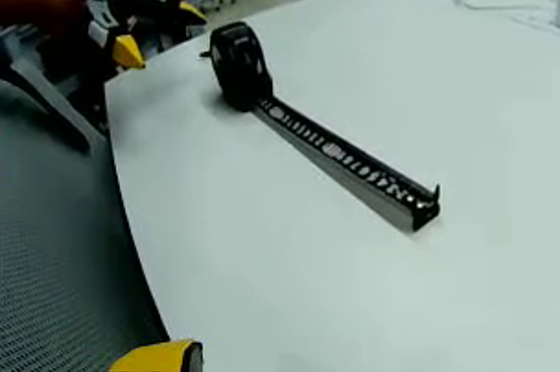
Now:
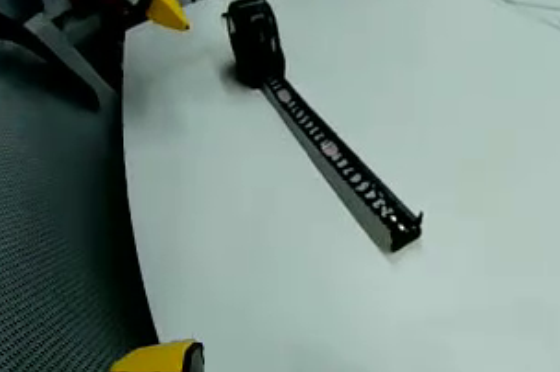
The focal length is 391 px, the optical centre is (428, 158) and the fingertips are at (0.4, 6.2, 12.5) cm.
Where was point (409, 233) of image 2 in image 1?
[429, 210]
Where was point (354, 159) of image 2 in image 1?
[360, 154]
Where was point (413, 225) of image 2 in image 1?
[431, 201]
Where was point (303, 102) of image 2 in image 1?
[297, 114]
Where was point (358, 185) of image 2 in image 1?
[367, 176]
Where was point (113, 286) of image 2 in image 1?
[120, 301]
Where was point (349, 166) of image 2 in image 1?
[355, 161]
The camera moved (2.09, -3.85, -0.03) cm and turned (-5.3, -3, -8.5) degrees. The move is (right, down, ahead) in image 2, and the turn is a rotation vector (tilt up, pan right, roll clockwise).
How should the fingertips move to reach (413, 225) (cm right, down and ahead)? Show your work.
Same point in image 1: (431, 201)
Lens distortion: small
Without the rotation = (431, 201) rotated by (5.3, 3, 8.5) degrees = (448, 166)
Shift in y = 166 − 225 = -59 px
Pixels from centre = 166 − 158 = 8 px
Depth = (focal length × move down − pixels from centre × move ahead) ÷ shift = (391 × (-3.85) − 8 × (-0.03)) ÷ (-59) = (-1505.35 − (-0.24)) ÷ (-59) = -1505.11 ÷ (-59) = 25.5 cm
Right of the camera = (x − centre x) × depth ÷ focal length = (413 − 428) × 25.5 ÷ 391 = -1.0 cm
Down from the camera = (y − centre y) × depth ÷ focal length = (225 − 158) × 25.5 ÷ 391 = 4.4 cm
Offset = (right, down, depth) − fingertips = (-1.0, 4.4, 25.5) − (0.4, 6.2, 12.5) = (-1.4, -1.8, 13.0) cm
Would the fingertips close on that exact spot? no
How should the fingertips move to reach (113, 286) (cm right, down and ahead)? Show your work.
Same point in image 1: (120, 301)
Lens distortion: too large to triangulate
Depth ≈ 20.8 cm
Right of the camera ≈ -23.3 cm
Down from the camera ≈ 9.5 cm
Offset = (right, down, depth) − fingertips = (-23.3, 9.5, 20.8) − (0.4, 6.2, 12.5) = (-23.7, 3.3, 8.3) cm
Would the fingertips close on that exact spot? no
